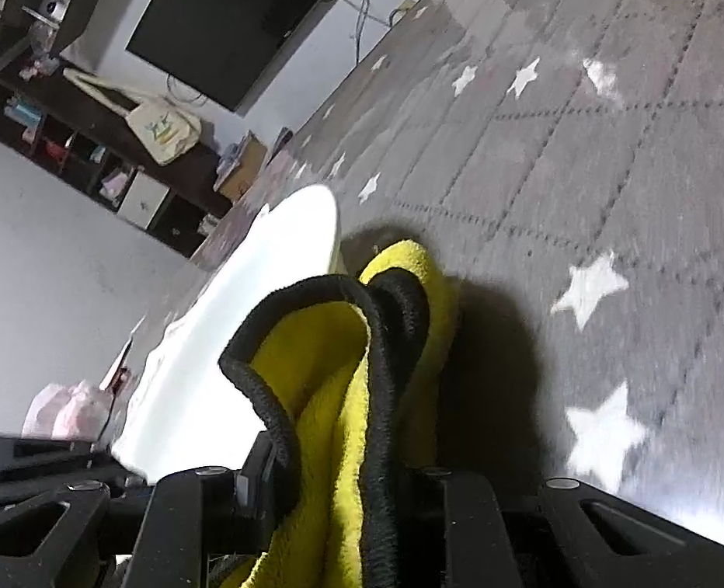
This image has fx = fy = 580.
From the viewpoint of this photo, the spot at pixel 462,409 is 164 mm away.
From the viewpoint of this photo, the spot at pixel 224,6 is 2140 mm away.
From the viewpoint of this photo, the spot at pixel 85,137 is 2429 mm away.
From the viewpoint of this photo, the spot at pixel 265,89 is 2455 mm away.
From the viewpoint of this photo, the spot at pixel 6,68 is 2180 mm away.
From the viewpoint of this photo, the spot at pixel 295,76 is 2396 mm away.
